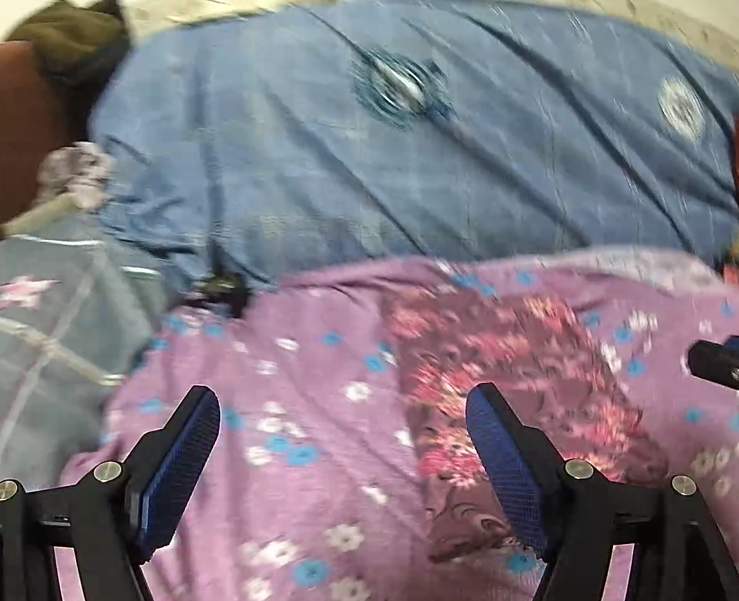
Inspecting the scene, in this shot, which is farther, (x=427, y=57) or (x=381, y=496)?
(x=427, y=57)

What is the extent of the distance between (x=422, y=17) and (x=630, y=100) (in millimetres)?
309

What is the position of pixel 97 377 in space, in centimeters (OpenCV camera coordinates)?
(-29.1, 8.7, 35.6)

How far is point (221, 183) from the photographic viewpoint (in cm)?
54.2

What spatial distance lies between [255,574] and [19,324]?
35.7cm

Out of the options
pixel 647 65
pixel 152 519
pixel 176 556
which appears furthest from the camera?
pixel 647 65

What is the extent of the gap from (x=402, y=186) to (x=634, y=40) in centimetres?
45.1

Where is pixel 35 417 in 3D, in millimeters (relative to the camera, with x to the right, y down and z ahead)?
(-318, 119, 274)

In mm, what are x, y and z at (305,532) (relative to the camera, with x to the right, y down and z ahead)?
(-41, 160, 241)

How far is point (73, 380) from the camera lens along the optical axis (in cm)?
32.8

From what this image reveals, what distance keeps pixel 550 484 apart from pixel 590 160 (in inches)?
20.23

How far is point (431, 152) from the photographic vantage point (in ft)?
1.573

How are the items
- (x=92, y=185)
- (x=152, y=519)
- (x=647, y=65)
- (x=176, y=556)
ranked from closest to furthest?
(x=152, y=519) < (x=176, y=556) < (x=647, y=65) < (x=92, y=185)

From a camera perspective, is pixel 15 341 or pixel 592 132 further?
pixel 592 132

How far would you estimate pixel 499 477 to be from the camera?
8.6 centimetres

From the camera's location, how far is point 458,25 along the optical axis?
441 mm

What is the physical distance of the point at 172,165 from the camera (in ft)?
1.822

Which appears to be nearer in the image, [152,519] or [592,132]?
[152,519]

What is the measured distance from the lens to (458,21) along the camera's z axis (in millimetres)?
437

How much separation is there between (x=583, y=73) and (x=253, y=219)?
1.672ft

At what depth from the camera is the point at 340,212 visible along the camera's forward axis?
50.8 cm

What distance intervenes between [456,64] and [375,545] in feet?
1.770

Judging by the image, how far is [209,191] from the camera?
546 mm
